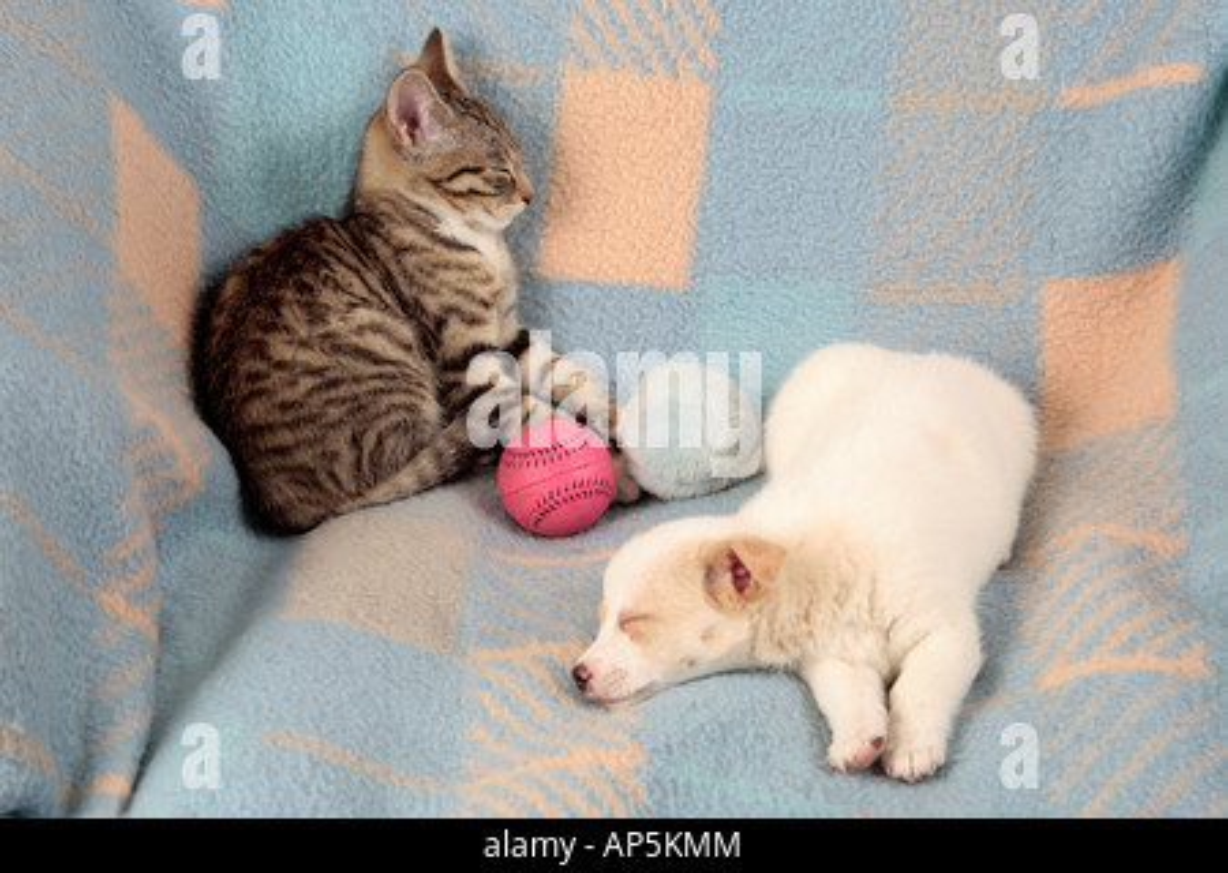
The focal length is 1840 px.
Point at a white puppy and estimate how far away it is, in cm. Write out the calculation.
Pixel: (841, 557)
Endpoints: (590, 699), (1021, 399)
Apparent size = sqrt((1021 - 590)**2 + (699 - 399)**2) = 525 px
Physical size ~ 25.6 cm
Depth = focal length * physical size / apparent size = 1840 * 25.6 / 525 = 89.7 cm
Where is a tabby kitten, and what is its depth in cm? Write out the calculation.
Pixel: (383, 320)
Endpoints: (279, 527), (487, 107)
Apparent size = sqrt((487 - 279)**2 + (527 - 107)**2) = 469 px
Physical size ~ 27.3 cm
Depth = focal length * physical size / apparent size = 1840 * 27.3 / 469 = 107.1 cm
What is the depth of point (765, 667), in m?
0.902
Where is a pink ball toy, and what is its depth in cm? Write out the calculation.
Pixel: (555, 478)
Endpoints: (538, 533), (574, 424)
Apparent size = sqrt((574 - 538)**2 + (533 - 424)**2) = 115 px
Physical size ~ 6.3 cm
Depth = focal length * physical size / apparent size = 1840 * 6.3 / 115 = 100.8 cm
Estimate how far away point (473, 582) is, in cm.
96.8
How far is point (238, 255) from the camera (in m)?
1.107
